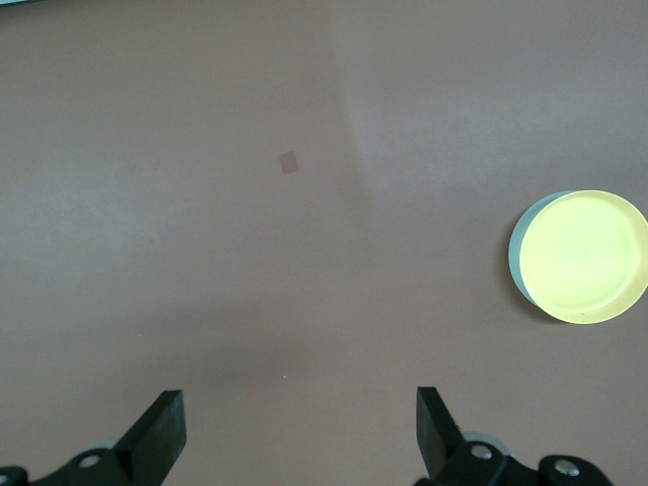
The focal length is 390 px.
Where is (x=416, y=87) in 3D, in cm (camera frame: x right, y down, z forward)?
(12.7, -22.7, 55.5)

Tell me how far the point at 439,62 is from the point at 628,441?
0.630 m

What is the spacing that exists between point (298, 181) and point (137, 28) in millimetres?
317

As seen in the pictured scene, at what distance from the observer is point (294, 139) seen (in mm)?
564

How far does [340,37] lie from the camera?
55.1 centimetres

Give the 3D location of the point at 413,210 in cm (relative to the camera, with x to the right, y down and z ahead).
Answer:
(12.5, -5.4, 56.9)

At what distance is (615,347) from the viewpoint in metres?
0.579

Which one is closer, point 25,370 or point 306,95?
point 306,95

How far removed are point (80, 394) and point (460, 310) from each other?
23.34 inches

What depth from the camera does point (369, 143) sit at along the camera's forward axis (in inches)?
22.13

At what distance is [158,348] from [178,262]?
0.446 feet

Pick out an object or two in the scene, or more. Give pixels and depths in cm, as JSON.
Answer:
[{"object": "green plate", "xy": [516, 252], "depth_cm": 55.2}, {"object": "yellow plate", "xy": [587, 256], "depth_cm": 56.2}]

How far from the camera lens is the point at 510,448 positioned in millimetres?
593

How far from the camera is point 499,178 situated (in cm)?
56.3

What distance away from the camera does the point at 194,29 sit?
555 mm

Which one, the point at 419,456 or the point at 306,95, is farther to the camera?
the point at 419,456

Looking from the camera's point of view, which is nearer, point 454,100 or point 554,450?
point 454,100

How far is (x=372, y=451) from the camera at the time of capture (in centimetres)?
59.7
